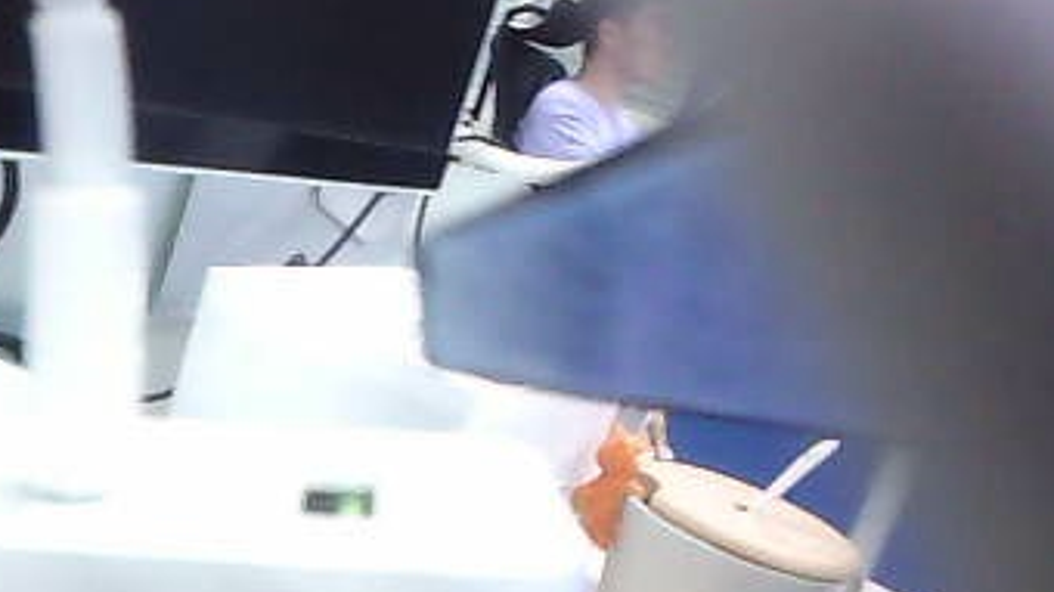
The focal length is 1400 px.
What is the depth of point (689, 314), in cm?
12.5
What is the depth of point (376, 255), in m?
0.733
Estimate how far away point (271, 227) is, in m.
0.661
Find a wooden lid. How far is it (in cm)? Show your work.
Position in the image: (705, 503)
Opposite edges: (656, 482), (858, 569)
Size in the image = √((858 − 656)² + (569 − 482)²) = 220 px
Actual size ≈ 8.9 cm
Distance = focal length × actual size / size in the image = 1400 × 8.9 / 220 = 56.6 cm
